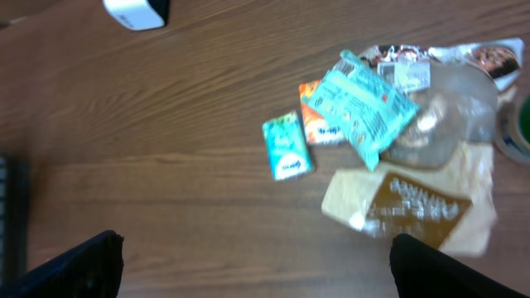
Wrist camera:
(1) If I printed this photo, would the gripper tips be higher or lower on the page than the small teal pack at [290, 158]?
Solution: In the photo, the gripper tips appear lower than the small teal pack at [290, 158].
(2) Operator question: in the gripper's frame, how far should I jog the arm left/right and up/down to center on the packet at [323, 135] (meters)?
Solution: It's 0.070 m to the right and 0.047 m down.
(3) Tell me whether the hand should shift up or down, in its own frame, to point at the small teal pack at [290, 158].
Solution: Move the gripper down.
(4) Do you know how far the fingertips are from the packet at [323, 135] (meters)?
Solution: 0.239 m from the fingertips.
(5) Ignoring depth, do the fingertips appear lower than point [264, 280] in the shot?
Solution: No.
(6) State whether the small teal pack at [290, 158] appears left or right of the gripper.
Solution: From what I can see, right.
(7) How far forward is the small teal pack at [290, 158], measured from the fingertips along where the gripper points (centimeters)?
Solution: Around 22.0 cm to go.
